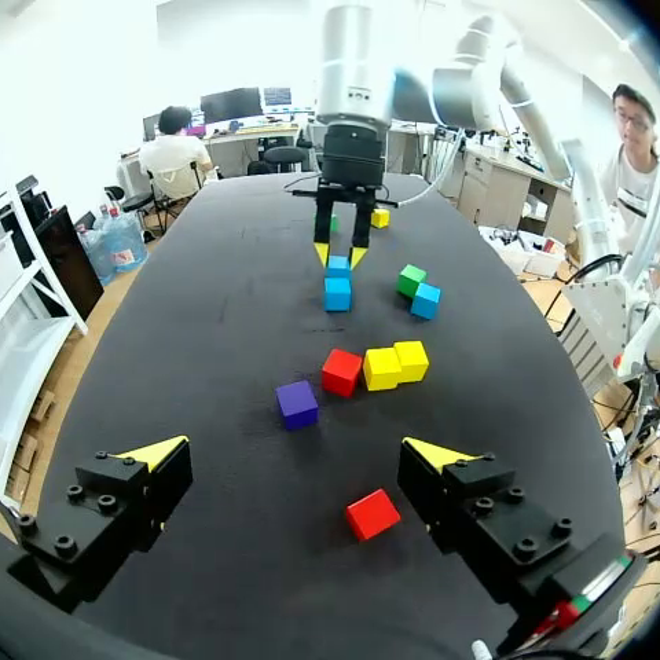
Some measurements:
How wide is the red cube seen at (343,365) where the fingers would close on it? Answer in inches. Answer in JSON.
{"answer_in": 1.3}

